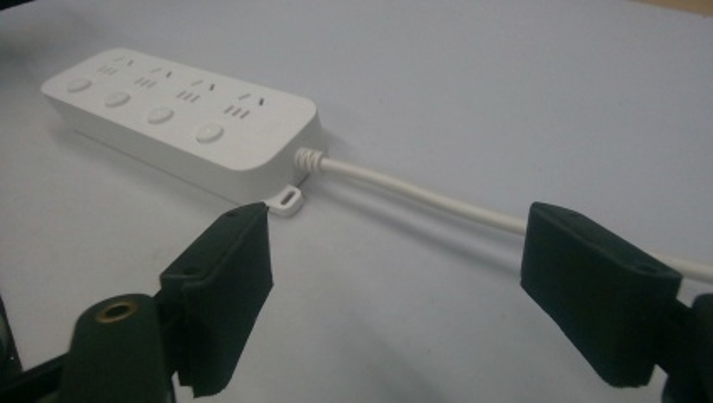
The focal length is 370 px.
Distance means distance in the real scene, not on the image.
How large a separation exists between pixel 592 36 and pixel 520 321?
0.274 meters

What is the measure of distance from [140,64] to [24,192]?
0.114 meters

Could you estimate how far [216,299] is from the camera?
0.217 ft

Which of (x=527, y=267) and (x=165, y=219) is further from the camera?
(x=165, y=219)

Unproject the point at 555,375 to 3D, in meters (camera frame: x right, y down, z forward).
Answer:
(0.077, 0.067, 0.139)

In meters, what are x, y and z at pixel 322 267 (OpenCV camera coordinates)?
(-0.016, 0.032, 0.178)

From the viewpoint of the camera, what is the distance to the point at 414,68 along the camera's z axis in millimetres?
292

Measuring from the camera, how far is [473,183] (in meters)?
0.207

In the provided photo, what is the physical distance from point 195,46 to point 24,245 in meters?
0.230

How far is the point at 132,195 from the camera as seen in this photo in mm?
222

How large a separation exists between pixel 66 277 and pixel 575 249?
225 mm

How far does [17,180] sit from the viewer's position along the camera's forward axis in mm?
240

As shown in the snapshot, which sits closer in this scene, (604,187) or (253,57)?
(604,187)

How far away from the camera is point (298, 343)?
155mm

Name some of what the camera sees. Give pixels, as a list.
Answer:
- thin white cord [422, 197]

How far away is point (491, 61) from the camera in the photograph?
290mm

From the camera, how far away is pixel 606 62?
10.91 inches

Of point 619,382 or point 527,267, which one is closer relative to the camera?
point 619,382
